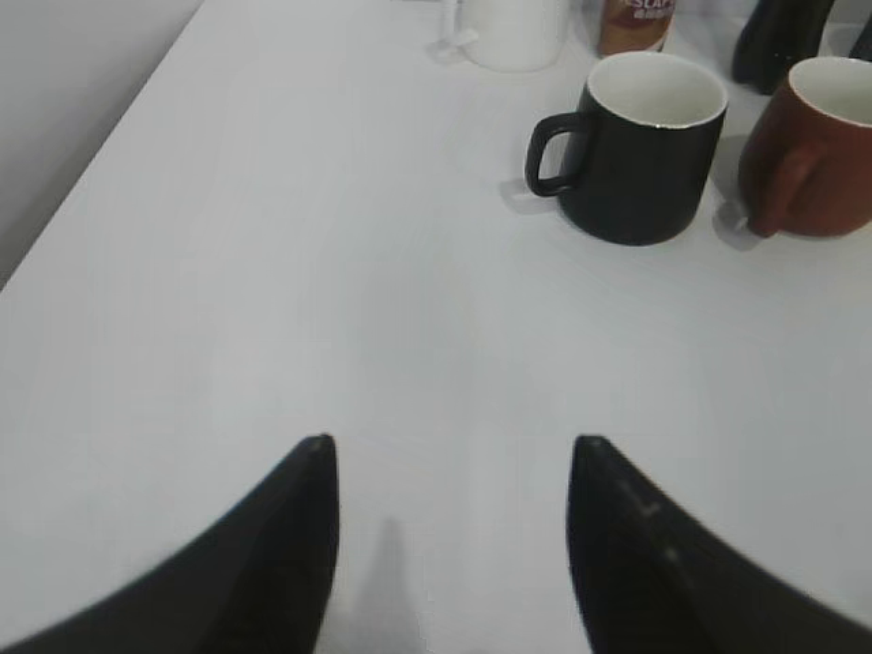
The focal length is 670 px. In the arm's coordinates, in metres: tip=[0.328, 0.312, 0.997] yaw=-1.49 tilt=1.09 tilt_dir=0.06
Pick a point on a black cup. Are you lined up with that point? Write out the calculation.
Black cup: pixel (646, 123)
Spot straight below the gripper: below the picture
Gap right in the picture ≈ 0.109 m
Gap up in the picture ≈ 0.254 m
Picture right, in the arm's axes = (cos(yaw), sin(yaw)) = (cos(-1.49), sin(-1.49)) = (0.081, -0.997)
Picture up, in the arm's axes = (-sin(yaw), cos(yaw)) = (0.997, 0.081)
Move = gap right · picture right + gap up · picture up = 0.109 · (0.081, -0.997) + 0.254 · (0.997, 0.081) = (0.262, -0.088) m
Goal = tip + move = (0.328, 0.312) + (0.262, -0.088) = (0.590, 0.224) m
Length of the move = √(0.262² + (-0.088)²) = 0.276 m
Lined up (within 0.02 m)? 0.276 ≥ 0.02, so no
